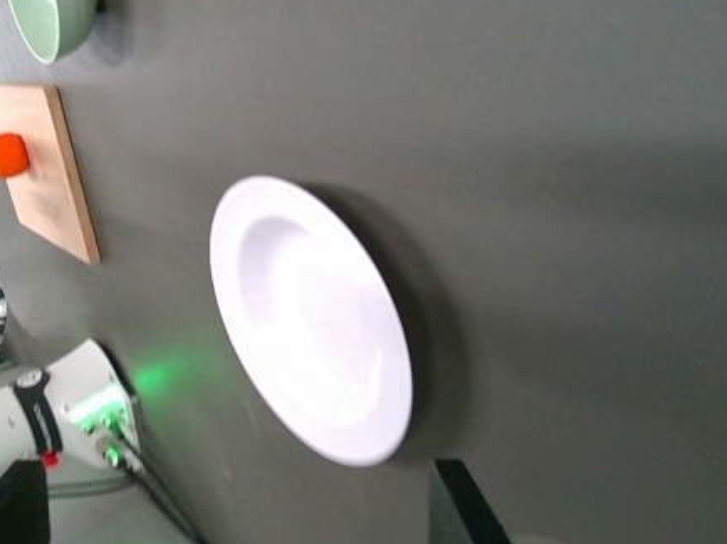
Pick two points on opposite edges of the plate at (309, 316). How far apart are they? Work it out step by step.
True size ~ 21.5 cm
Edges: (241, 179), (382, 460)
Size in the image = sqrt((382 - 241)**2 + (460 - 179)**2) = 314 px
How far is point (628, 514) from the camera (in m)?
0.334
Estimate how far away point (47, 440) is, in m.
0.937
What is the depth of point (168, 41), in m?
0.548
